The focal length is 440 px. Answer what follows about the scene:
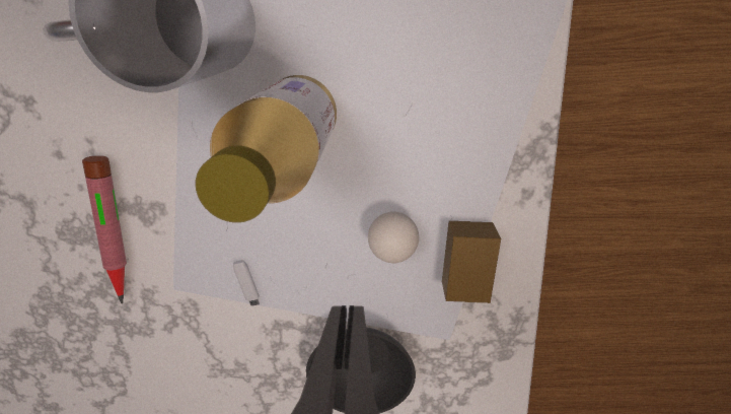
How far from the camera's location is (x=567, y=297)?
1.113 m

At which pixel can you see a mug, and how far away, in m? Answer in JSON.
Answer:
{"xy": [157, 21], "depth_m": 0.300}

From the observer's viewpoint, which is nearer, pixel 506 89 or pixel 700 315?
pixel 506 89

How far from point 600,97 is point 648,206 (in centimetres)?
29.5

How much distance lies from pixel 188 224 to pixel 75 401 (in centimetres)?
25.0

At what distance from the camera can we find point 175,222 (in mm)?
366

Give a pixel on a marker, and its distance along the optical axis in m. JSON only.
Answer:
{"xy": [105, 219], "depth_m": 0.349}

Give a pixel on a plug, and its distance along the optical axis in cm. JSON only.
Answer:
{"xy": [246, 282], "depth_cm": 37.8}

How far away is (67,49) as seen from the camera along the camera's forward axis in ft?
1.031

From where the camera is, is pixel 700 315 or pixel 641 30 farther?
pixel 700 315

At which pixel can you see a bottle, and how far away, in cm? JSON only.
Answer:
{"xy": [266, 148], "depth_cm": 19.5}

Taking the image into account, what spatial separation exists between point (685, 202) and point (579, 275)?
0.289 metres

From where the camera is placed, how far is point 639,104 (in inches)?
35.91

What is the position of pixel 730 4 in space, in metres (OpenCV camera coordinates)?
(0.710, -0.393, 0.829)

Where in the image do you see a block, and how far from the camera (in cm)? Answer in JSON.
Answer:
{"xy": [470, 261], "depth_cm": 33.5}

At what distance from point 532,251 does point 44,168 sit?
399 mm

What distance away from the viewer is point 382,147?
332mm

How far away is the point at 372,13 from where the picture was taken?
295mm

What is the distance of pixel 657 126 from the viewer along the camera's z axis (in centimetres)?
92.9

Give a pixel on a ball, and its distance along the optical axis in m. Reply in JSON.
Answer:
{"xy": [393, 236], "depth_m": 0.320}

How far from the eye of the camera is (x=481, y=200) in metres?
0.345

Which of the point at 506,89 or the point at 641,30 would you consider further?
the point at 641,30

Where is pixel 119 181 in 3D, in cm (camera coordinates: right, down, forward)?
(-19.5, -2.1, 35.3)
